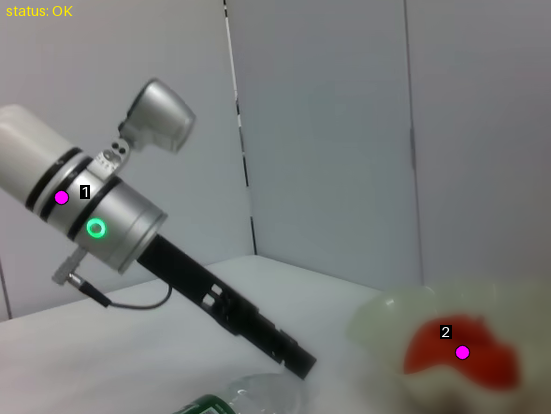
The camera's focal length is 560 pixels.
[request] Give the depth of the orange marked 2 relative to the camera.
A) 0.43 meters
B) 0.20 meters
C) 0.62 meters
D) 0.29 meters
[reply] A)
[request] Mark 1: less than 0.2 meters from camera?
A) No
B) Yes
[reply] A)
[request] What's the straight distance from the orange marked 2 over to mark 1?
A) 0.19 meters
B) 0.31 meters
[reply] B)
